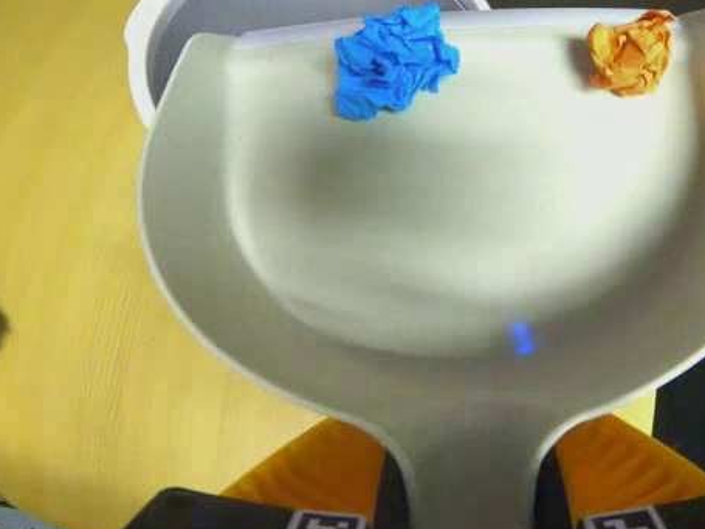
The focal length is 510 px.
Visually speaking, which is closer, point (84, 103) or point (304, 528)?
point (304, 528)

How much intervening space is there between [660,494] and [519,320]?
3.40 inches

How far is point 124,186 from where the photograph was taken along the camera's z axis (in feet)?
1.610

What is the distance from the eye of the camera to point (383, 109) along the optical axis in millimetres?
178

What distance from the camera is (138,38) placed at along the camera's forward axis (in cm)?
26.6

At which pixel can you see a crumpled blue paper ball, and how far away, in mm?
(394, 59), 168 mm

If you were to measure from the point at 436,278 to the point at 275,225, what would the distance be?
0.209ft

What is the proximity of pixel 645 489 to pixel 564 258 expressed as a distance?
0.097 metres

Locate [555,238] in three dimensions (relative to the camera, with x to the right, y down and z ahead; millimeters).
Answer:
(69, -9, 159)

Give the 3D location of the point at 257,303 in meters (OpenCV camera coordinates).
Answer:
(-0.033, 0.016, 0.169)

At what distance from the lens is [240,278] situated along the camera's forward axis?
0.173 metres

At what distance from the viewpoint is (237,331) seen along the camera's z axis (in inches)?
5.88

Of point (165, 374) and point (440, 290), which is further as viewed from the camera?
point (165, 374)

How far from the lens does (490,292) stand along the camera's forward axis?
0.537 feet

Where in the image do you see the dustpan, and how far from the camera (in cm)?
(465, 224), 16.9 cm

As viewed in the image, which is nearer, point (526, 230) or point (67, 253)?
point (526, 230)

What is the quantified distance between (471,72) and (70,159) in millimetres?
497

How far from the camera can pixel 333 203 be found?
7.15 inches

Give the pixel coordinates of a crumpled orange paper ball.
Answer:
[632,51]

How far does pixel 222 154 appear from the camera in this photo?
190mm
